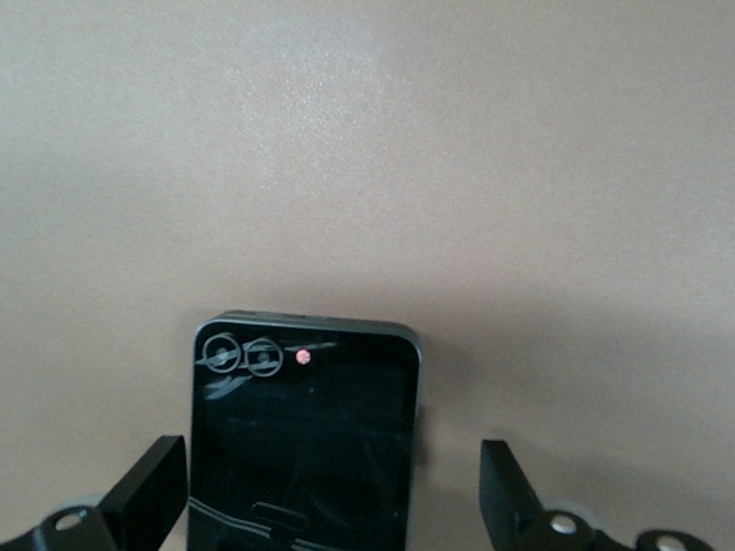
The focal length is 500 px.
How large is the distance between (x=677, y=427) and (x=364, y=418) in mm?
104

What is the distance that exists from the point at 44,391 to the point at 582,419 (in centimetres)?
18.8

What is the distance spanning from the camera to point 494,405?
168 millimetres

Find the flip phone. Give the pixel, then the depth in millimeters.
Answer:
[300,442], 156 millimeters

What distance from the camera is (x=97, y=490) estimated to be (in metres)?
0.18

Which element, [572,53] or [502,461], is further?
[572,53]

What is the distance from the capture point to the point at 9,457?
18.3 centimetres

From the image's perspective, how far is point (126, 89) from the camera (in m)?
0.17

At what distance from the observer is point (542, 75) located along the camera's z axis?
0.16 m

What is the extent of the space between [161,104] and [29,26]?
53 millimetres

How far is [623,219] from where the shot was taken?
159 mm

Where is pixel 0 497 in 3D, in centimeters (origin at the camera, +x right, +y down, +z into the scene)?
(-13.5, 8.2, 18.5)

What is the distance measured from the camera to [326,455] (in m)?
0.16

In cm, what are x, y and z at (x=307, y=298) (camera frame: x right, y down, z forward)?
(-2.0, 0.8, 16.9)

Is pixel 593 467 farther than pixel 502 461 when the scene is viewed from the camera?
Yes

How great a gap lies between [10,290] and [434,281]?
0.15 metres

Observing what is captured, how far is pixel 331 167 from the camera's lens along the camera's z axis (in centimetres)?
16.4

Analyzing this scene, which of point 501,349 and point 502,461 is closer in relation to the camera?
point 502,461
